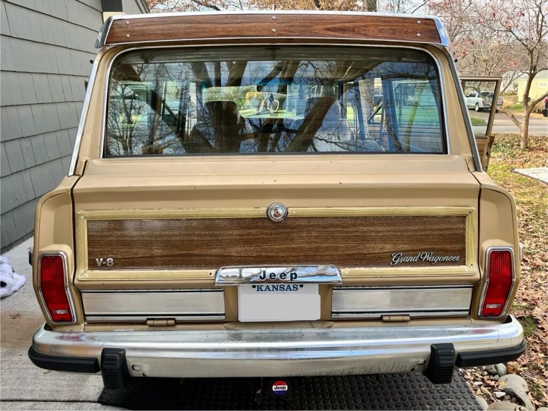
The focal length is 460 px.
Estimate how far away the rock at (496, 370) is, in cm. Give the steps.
Opposite edges: (485, 370), (506, 367)
True size ≈ 14.8 cm
Size in pixels = √((506 − 485)² + (370 − 367)²) = 21 px
Depth = focal length × true size / size in pixels = 460 × 14.8 / 21 = 324.2 cm
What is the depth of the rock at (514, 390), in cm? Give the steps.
Opposite edges: (498, 379), (534, 408)
True size ≈ 29.2 cm
Size in pixels = √((534 − 498)² + (408 − 379)²) = 46 px
Depth = focal length × true size / size in pixels = 460 × 29.2 / 46 = 292.0 cm
